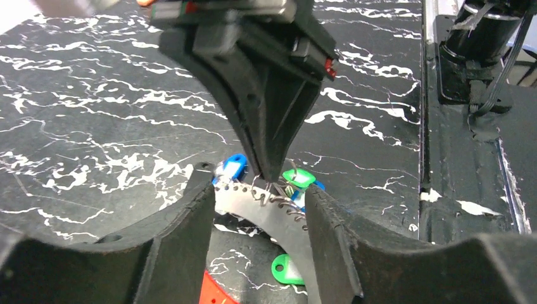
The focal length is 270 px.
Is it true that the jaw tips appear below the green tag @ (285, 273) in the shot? No
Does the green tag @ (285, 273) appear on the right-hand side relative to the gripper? Yes
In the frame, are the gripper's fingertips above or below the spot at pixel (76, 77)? Below
